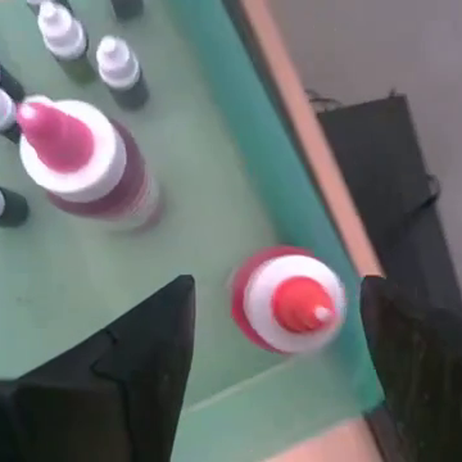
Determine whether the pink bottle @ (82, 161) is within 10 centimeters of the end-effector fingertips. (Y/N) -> Y.
